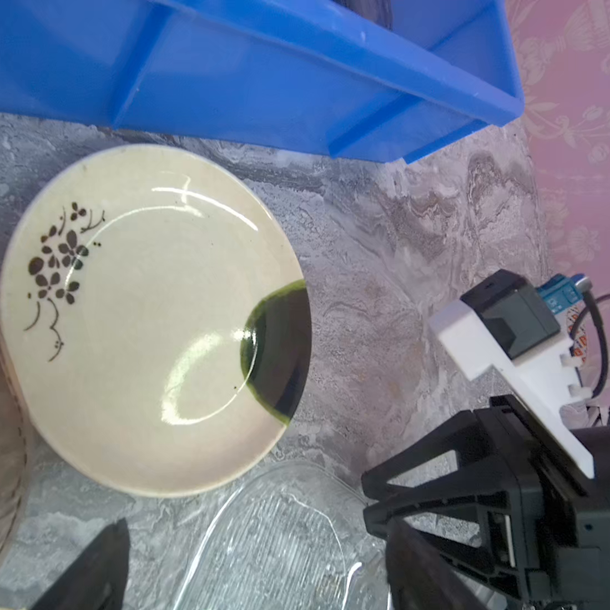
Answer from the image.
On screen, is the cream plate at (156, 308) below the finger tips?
no

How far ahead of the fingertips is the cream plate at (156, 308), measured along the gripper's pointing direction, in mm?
106 mm

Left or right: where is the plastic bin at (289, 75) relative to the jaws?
right

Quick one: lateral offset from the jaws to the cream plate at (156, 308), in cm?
5 cm left

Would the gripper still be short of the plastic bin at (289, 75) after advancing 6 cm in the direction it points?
yes

